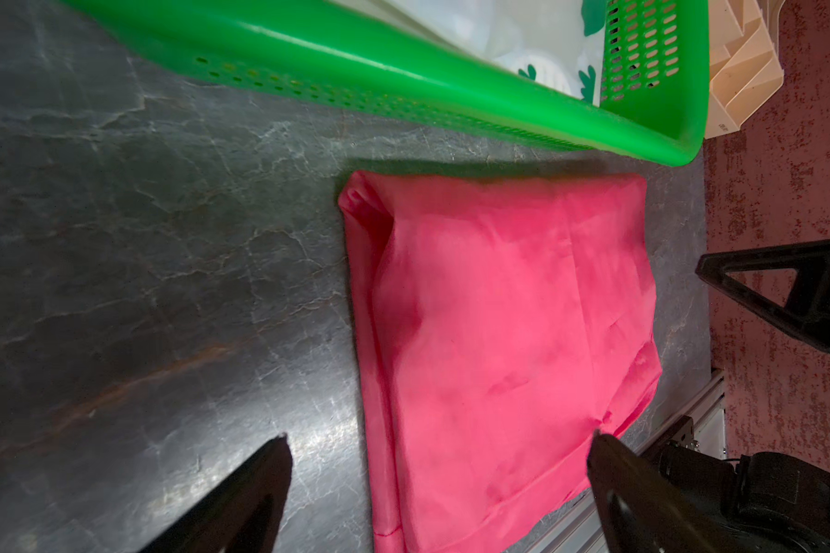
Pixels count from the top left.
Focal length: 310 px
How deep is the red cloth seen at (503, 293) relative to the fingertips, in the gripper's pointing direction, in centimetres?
9.2 cm
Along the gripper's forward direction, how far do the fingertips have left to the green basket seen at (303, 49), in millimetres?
15 mm
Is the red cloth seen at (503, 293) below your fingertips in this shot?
No
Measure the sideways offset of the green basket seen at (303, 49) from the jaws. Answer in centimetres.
Left 2.8 cm
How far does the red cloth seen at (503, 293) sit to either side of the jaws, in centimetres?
Right 3.6 cm
